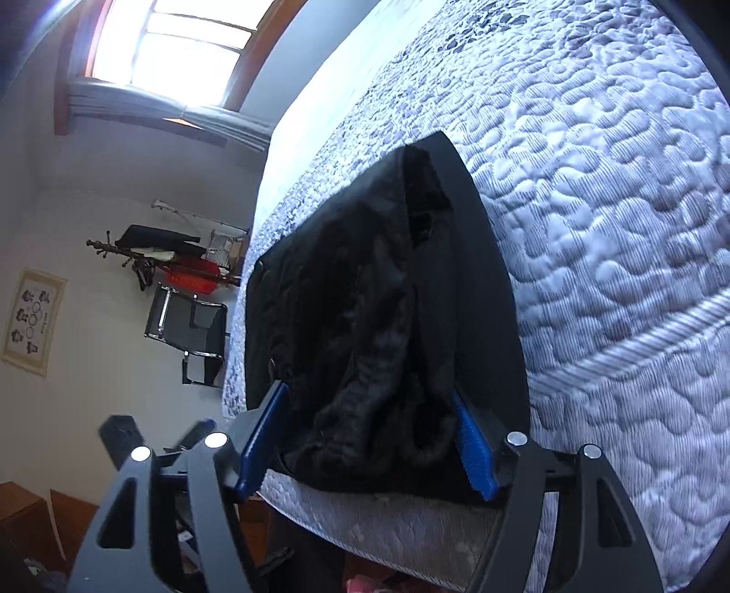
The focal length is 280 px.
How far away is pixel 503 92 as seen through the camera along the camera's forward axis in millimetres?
171

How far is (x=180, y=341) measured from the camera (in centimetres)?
168.1

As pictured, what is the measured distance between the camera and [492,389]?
0.13m

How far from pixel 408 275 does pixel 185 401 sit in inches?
105.12

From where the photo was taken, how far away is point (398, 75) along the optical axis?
37.2 centimetres

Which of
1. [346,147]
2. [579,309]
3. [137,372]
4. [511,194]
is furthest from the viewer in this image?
[137,372]

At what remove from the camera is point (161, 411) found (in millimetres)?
1867

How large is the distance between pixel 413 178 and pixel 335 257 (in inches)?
2.48

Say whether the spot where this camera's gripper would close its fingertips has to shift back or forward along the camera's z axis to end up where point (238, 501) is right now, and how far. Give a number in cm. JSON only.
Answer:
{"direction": "back", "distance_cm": 7.1}

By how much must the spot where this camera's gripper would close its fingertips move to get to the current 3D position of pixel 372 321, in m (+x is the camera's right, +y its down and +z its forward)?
(0.003, -0.030, 0.007)

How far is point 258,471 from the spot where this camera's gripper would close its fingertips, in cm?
6.8

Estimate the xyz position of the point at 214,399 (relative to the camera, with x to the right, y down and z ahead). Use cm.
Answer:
(-141.1, 84.7, 224.8)

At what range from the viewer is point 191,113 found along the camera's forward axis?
1.41 m

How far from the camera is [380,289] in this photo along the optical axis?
0.436 ft

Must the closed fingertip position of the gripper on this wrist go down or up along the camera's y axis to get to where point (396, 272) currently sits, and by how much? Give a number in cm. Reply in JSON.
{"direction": "up", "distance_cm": 5.4}

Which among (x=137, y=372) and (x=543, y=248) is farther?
(x=137, y=372)

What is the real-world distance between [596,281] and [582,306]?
0.02m

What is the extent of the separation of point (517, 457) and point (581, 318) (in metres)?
0.10

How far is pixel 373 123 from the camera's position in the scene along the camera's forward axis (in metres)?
0.40

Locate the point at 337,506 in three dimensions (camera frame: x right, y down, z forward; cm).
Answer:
(-3.0, 21.8, 25.2)

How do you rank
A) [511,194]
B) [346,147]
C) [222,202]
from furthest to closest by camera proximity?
[222,202], [346,147], [511,194]

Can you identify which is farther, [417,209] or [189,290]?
[189,290]

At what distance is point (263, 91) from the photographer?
1511 mm

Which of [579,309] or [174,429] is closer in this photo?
[579,309]

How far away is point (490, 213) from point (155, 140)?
9.161 ft

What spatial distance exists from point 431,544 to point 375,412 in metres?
0.14

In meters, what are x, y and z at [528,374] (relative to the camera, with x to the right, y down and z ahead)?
(0.098, 0.040, 0.145)
